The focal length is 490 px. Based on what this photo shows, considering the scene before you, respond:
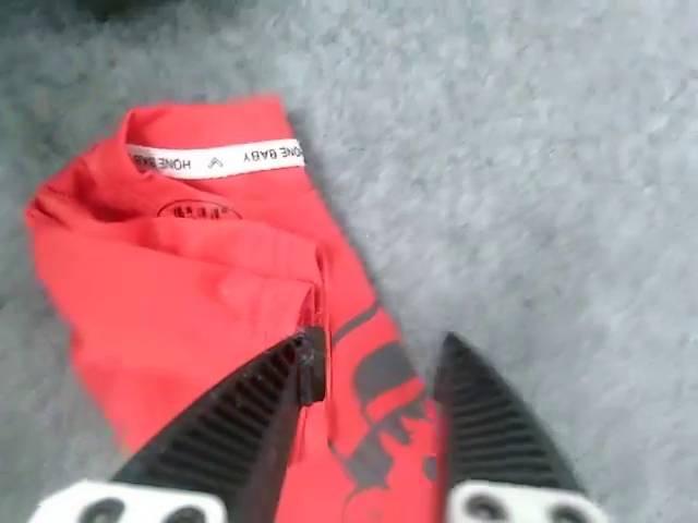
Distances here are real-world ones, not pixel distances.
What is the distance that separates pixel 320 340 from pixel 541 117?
167 millimetres

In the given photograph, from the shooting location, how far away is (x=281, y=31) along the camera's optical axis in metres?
0.207

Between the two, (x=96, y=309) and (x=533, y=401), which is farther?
(x=533, y=401)

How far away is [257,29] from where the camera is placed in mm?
206

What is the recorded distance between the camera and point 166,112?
189 mm

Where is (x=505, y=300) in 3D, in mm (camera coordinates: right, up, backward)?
(76, -20, -234)

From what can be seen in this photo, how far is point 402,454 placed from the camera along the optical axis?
226 millimetres

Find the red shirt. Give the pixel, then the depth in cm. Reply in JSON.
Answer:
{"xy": [164, 284], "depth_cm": 19.3}

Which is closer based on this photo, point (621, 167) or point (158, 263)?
point (158, 263)

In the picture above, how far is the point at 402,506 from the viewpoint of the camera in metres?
0.231

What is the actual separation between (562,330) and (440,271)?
0.070 metres

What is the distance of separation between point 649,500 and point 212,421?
0.264m

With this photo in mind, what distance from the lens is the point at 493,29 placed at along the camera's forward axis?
22.2 cm

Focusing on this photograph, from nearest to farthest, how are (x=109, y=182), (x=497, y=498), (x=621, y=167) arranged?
(x=497, y=498), (x=109, y=182), (x=621, y=167)

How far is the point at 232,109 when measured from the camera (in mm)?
195

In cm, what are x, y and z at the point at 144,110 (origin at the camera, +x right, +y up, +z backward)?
(-7.4, 5.5, -18.5)

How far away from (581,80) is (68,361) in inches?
10.23

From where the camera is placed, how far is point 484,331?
0.232 meters
